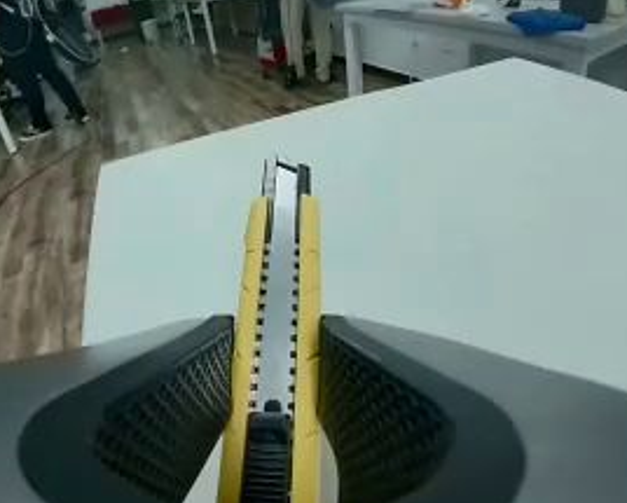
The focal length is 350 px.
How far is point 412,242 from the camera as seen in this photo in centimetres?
22.6

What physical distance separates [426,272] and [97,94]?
386.3 centimetres

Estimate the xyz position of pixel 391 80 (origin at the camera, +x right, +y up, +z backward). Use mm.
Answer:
(613, 1254, -2418)

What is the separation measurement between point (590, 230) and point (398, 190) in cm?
14.0

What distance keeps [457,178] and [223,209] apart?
0.18 metres

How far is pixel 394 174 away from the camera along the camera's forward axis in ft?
0.92

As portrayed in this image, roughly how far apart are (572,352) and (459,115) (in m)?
0.28

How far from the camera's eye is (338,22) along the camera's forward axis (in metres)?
2.60

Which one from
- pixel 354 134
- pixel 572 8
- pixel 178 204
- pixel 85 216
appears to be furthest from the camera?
pixel 85 216

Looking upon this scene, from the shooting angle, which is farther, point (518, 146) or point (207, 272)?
point (518, 146)

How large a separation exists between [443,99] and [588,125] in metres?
0.17

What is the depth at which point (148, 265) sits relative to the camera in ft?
0.73

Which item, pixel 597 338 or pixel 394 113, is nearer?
pixel 597 338

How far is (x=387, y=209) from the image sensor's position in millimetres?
251

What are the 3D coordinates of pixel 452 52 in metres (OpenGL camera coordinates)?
(0.898, 1.187, -1.894)

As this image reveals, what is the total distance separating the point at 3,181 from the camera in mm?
1872

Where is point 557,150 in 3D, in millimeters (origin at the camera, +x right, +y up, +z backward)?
(229, 81, -287)

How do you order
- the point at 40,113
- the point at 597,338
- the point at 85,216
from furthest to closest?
1. the point at 40,113
2. the point at 85,216
3. the point at 597,338

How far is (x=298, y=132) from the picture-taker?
34.4cm

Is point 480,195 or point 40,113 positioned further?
point 40,113

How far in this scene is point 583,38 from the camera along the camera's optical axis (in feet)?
2.04

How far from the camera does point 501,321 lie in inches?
7.07

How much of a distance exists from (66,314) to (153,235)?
123.5cm
